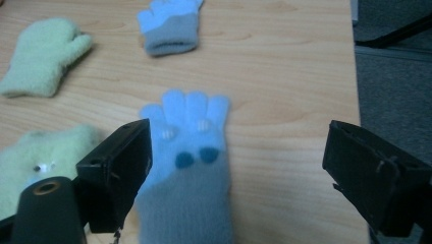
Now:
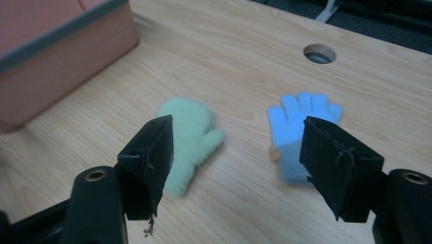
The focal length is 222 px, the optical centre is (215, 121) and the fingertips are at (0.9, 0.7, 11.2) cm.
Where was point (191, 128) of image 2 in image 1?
[54, 39]
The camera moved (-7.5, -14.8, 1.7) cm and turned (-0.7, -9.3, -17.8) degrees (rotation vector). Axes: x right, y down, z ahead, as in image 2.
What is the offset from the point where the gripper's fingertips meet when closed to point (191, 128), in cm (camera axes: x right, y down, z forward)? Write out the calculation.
Match in image 1: (54, 39)
Lens distortion: small
With the camera's turn undone = (54, 39) rotated by (0.7, 9.3, 17.8) degrees = (132, 7)
Shift in y = 7 - 128 = -121 px
Pixels from centre = 7 - 121 = -114 px
Depth = (focal length * move down - pixels from centre * move ahead) / shift = (222 * (-14.8) - (-114) * 1.7) / (-121) = (-3285.6 - (-193.8)) / (-121) = -3091.8 / (-121) = 25.6 cm
Right of the camera = (x - centre x) * depth / focal length = (191 - 215) * 25.6 / 222 = -2.8 cm
Down from the camera = (y - centre y) * depth / focal length = (128 - 121) * 25.6 / 222 = 0.8 cm
From the fingertips = (right, down, depth) - fingertips = (-2.8, 0.8, 25.6) - (0.9, 0.7, 11.2) = (-3.7, 0.1, 14.4) cm
Is that point where the fingertips would close? no
